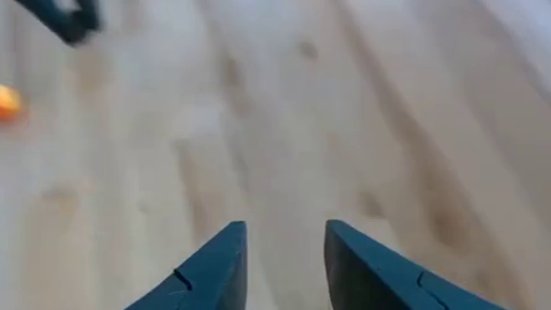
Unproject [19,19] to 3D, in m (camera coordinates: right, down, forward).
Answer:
(-0.269, -0.143, 0.417)

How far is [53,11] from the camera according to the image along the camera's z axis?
31.9 centimetres

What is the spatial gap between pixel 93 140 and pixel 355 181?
217 mm

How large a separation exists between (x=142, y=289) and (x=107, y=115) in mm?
155

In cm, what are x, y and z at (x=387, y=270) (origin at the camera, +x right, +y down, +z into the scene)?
(2.1, 2.2, 7.7)

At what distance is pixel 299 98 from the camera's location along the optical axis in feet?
1.069

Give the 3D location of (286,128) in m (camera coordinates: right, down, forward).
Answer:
(0.008, -0.020, 0.316)

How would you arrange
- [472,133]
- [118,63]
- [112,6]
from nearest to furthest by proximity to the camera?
[472,133] < [118,63] < [112,6]

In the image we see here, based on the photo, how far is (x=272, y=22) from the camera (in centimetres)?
36.3

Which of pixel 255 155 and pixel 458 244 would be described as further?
pixel 255 155

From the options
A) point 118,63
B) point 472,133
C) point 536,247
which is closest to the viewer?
point 536,247

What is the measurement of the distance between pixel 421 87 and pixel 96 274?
0.279 m

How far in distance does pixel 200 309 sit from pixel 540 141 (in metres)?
0.296

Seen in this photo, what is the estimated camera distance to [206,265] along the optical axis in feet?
0.252

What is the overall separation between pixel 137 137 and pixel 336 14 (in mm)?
199

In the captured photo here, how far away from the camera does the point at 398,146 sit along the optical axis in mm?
296

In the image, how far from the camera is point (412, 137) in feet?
0.978

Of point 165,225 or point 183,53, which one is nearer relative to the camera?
point 165,225

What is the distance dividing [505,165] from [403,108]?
7.8cm

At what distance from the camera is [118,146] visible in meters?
0.329

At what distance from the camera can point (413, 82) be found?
318 millimetres

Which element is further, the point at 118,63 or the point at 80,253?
the point at 118,63

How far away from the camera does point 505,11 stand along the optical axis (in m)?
0.334
